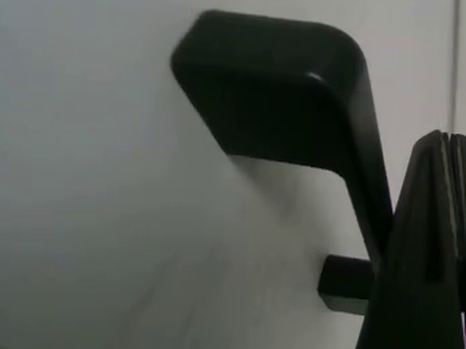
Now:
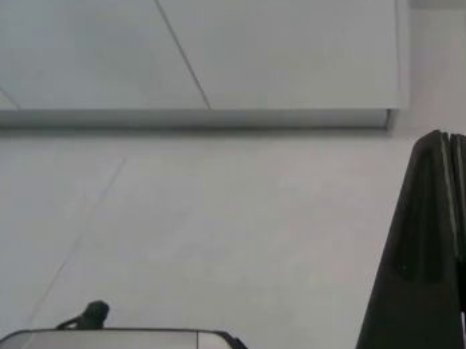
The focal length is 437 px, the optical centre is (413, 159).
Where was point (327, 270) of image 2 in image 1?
out of view
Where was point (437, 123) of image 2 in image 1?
out of view
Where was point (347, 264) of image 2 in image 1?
out of view
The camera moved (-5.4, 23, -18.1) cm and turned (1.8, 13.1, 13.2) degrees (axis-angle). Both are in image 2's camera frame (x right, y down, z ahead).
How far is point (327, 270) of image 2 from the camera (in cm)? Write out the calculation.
In image 1: out of view, so can't triangulate
Estimated depth: about 77.4 cm
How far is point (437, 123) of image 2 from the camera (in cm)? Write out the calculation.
In image 1: out of view, so can't triangulate
Estimated depth: about 100.5 cm
